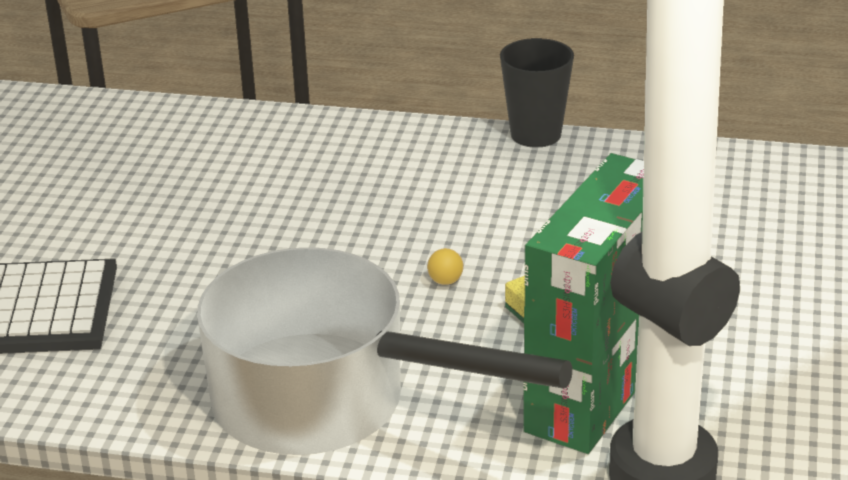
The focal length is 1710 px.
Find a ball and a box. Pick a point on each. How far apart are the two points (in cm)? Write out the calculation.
Ball: pixel (445, 266), depth ≈ 159.0 cm
Box: pixel (583, 307), depth ≈ 132.6 cm
Difference in the image plane ≈ 10.8 cm
Depth difference = 159.0 - 132.6 = 26.4 cm
Total distance = √(difference in the image plane² + depth difference²) = √(10.8² + 26.4²) = 28.5 cm
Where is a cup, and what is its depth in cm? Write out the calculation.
Pixel: (536, 89)
Edges: (537, 38), (537, 147)
Apparent size = 147 - 38 = 109 px
Real size ≈ 11.7 cm
Depth = focal length × real size / apparent size = 1710 × 11.7 / 109 = 183.6 cm
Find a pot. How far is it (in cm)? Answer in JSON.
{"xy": [320, 325], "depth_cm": 154.1}
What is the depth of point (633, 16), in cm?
392.8
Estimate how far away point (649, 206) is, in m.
1.219
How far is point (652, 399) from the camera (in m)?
1.308
